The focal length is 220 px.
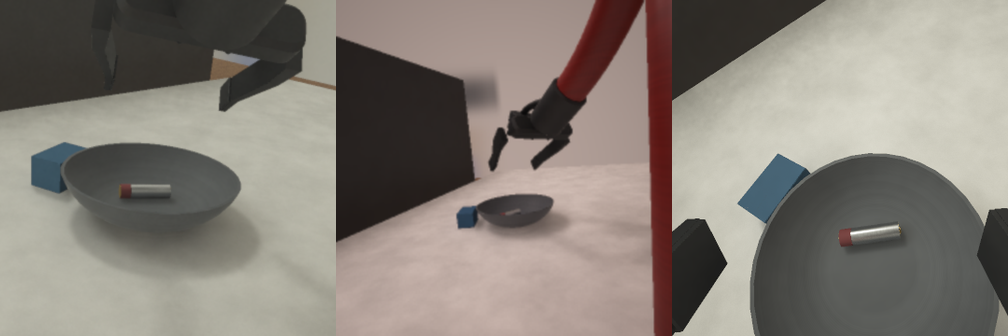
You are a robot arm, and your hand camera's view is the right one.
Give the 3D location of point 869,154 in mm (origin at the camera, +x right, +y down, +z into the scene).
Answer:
(26, -11, 184)

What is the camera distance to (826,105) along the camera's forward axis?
0.907ft

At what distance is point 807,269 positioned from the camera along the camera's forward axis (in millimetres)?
189

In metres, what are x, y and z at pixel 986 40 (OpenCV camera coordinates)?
(0.187, -0.162, 0.256)

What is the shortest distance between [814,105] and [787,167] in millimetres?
106

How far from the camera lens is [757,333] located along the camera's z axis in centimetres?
15.0

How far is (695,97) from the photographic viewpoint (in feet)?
1.128

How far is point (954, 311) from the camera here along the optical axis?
0.140 meters

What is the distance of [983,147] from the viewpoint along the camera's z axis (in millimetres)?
200

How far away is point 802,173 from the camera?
8.12 inches

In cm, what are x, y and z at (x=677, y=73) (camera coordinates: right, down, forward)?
(-30.2, -17.9, 48.0)

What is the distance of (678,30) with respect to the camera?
43.9cm

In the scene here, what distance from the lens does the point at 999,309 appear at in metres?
0.146
